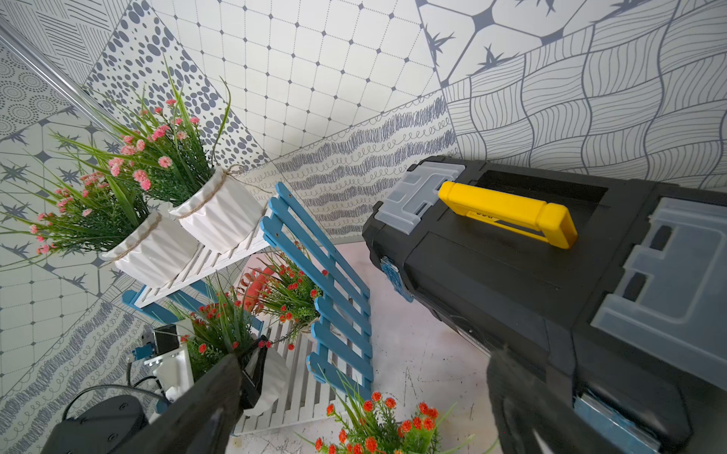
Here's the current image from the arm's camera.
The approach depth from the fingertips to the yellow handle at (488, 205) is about 0.17 m.
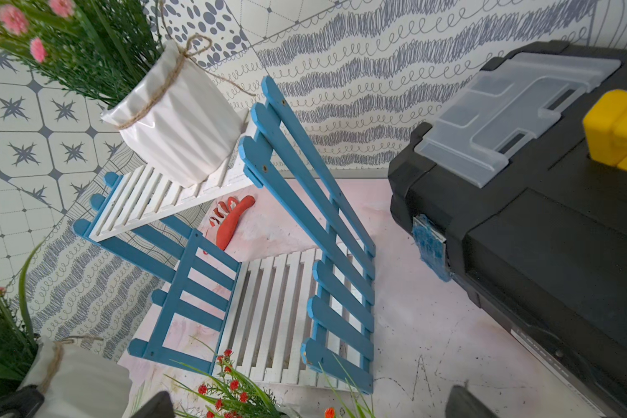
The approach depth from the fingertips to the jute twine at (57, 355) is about 0.10 m.
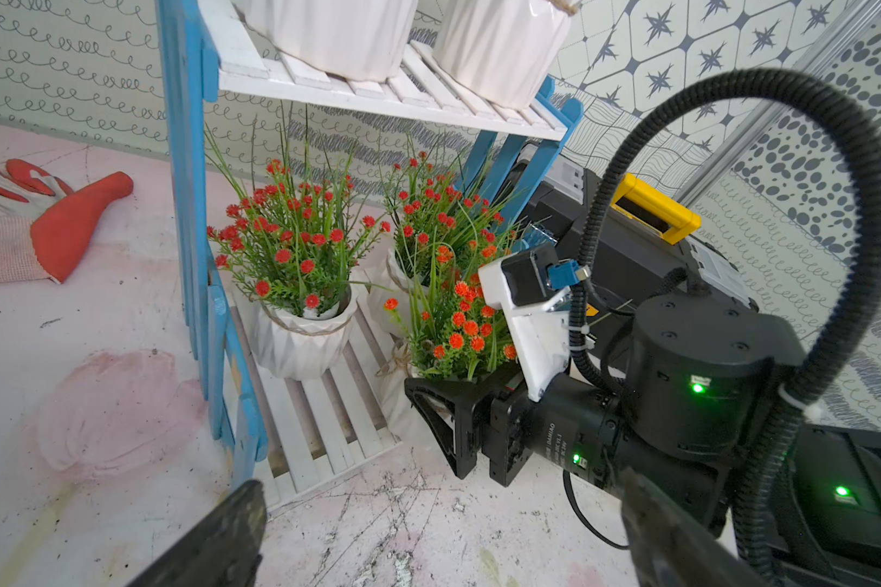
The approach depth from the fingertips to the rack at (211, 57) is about 0.11 m.
